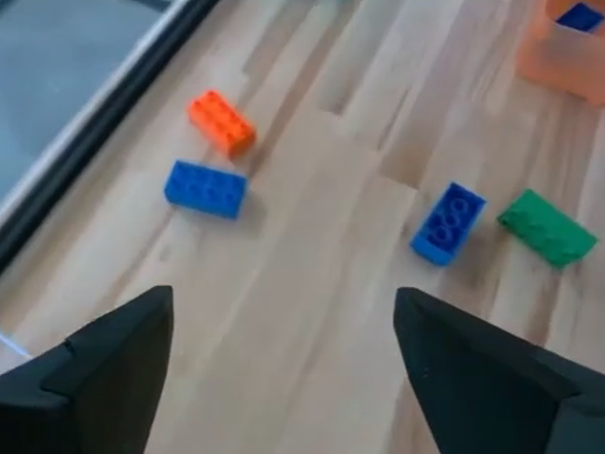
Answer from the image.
For a 2.1 cm opening, is the blue block at [437, 242] narrow enough? (yes/no)
No.
Looking at the picture, what's the actual width of the green block at [535, 221] (centimeters)?
3.7
